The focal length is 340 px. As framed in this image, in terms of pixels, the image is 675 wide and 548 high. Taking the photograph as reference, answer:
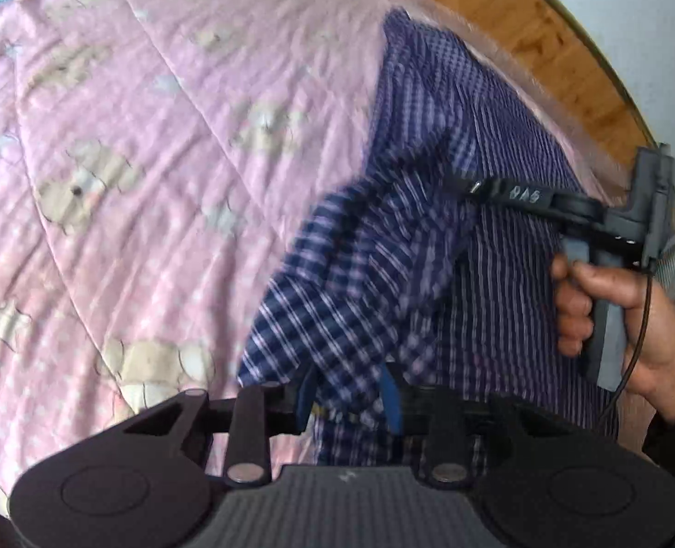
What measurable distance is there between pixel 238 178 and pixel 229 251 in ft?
0.164

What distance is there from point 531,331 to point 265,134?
27.6 cm

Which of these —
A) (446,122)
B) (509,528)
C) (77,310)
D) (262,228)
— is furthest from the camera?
(446,122)

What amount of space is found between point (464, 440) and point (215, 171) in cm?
19.2

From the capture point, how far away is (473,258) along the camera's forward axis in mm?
265

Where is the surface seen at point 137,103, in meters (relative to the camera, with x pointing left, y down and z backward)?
(0.136, -0.116, -0.182)

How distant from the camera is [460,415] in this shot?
0.079 metres

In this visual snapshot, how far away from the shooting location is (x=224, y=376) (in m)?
0.155

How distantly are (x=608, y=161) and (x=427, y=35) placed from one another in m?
0.589

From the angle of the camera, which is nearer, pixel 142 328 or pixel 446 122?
pixel 142 328

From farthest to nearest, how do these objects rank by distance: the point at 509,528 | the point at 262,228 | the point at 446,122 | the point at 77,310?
the point at 446,122, the point at 262,228, the point at 77,310, the point at 509,528

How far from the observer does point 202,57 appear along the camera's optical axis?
22.2cm

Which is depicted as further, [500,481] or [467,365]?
[467,365]

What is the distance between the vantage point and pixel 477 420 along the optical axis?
0.080 meters

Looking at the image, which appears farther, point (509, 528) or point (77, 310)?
point (77, 310)

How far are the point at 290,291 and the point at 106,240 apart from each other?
10.5 cm

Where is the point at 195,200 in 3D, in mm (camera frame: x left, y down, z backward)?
(81, -42, -181)

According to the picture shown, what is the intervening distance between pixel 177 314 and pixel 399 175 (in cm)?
18.4

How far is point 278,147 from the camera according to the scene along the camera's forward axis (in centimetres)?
22.4

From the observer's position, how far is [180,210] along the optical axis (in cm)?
17.5

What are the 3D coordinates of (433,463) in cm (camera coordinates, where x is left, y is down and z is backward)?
(-1.9, 3.7, -5.8)

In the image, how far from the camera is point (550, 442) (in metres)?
0.058

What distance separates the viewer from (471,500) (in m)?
0.048
